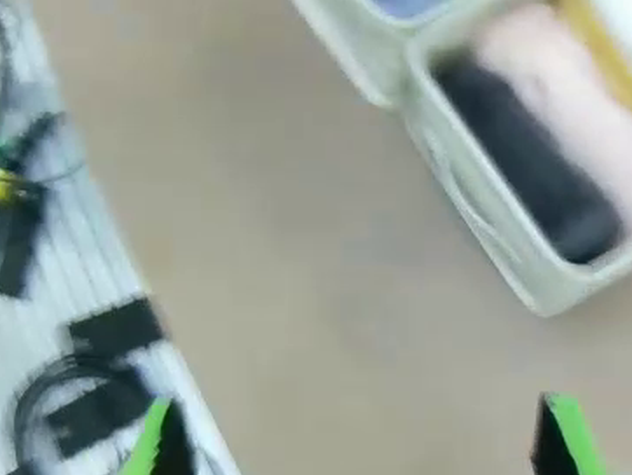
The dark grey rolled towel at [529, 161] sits 46 centimetres from the camera.
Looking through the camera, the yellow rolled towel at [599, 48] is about 48 centimetres away.
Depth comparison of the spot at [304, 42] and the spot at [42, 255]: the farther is the spot at [42, 255].
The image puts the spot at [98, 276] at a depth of 74 centimetres.
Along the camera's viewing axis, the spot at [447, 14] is 45 centimetres out.
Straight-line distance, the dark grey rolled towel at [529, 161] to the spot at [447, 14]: 13 centimetres.
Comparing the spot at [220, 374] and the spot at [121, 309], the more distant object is the spot at [121, 309].
